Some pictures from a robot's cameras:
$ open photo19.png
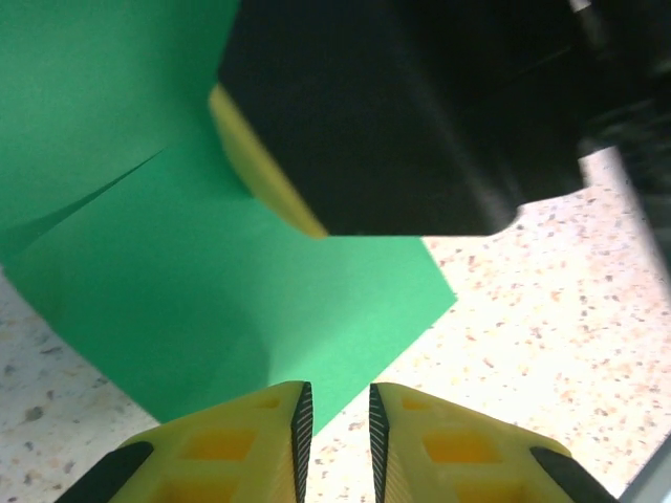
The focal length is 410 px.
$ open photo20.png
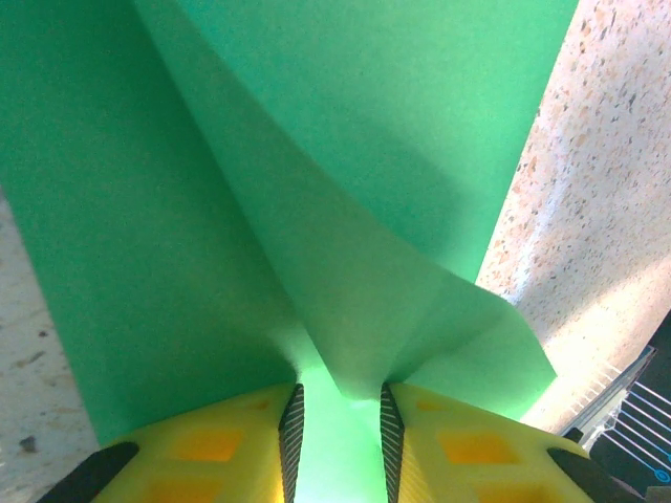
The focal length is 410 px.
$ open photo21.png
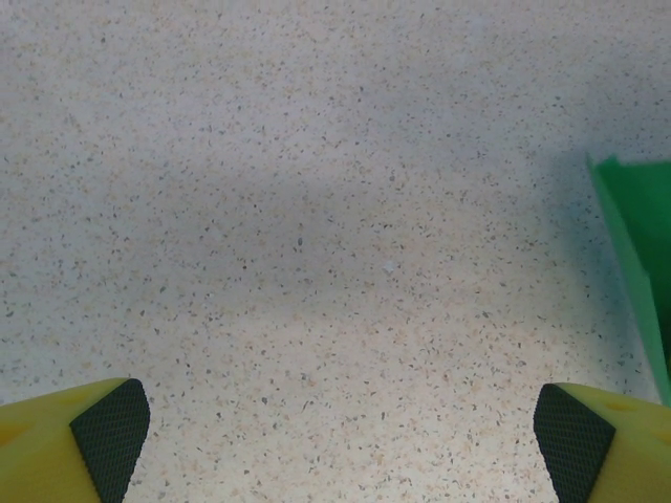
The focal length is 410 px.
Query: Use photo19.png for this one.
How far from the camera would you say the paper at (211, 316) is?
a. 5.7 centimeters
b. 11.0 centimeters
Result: b
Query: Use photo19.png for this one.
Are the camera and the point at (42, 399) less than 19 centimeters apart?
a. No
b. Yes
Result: b
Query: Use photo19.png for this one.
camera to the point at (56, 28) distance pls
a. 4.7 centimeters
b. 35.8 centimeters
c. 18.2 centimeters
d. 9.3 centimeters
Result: d
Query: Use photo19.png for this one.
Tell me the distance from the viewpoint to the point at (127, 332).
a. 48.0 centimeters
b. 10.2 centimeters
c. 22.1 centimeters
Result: b
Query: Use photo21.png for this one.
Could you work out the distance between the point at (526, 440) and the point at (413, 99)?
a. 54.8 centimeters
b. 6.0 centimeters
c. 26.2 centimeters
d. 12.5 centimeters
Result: c
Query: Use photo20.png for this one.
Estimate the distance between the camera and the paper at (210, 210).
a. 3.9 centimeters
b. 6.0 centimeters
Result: b
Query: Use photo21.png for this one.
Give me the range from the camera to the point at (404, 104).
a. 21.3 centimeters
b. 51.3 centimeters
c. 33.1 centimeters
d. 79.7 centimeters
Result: c
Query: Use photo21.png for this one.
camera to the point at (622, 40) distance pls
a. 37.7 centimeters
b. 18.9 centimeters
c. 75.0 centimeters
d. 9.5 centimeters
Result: a
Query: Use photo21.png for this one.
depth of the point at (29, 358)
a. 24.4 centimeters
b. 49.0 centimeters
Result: a
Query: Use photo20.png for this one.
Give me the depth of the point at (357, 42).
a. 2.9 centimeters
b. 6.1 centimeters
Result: b
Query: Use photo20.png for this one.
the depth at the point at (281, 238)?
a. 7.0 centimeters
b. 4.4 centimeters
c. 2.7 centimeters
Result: a
